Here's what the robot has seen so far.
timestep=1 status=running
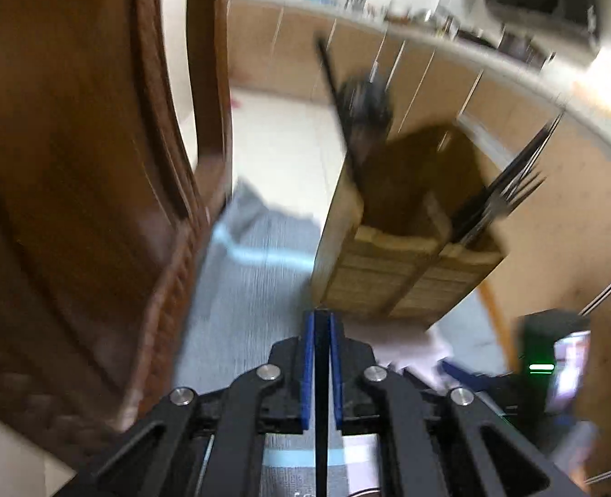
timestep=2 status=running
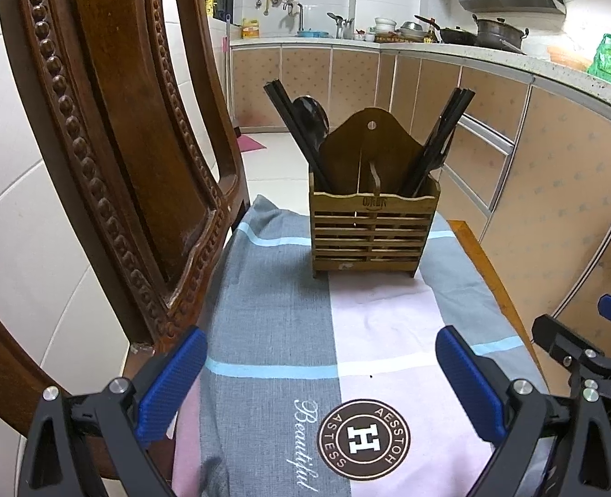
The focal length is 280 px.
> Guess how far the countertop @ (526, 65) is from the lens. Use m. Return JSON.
{"answer_m": 0.450}
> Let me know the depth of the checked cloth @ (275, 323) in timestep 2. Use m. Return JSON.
{"answer_m": 0.311}
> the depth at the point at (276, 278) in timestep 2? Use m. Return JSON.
{"answer_m": 0.364}
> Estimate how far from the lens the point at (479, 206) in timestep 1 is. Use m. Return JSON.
{"answer_m": 0.221}
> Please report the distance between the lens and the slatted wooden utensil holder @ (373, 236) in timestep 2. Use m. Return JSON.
{"answer_m": 0.315}
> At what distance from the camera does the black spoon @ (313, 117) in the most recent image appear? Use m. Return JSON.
{"answer_m": 0.274}
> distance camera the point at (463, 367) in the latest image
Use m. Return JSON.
{"answer_m": 0.074}
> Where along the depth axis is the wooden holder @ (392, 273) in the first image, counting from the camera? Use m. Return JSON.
{"answer_m": 0.227}
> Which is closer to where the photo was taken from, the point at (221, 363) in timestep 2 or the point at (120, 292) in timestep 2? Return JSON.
{"answer": "point at (120, 292) in timestep 2"}
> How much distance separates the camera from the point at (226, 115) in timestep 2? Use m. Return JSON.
{"answer_m": 0.350}
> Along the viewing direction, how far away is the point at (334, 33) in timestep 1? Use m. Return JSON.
{"answer_m": 1.528}
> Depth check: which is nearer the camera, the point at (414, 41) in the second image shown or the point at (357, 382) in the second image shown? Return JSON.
{"answer": "point at (357, 382) in the second image shown"}
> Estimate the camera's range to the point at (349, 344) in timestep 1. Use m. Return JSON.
{"answer_m": 0.092}
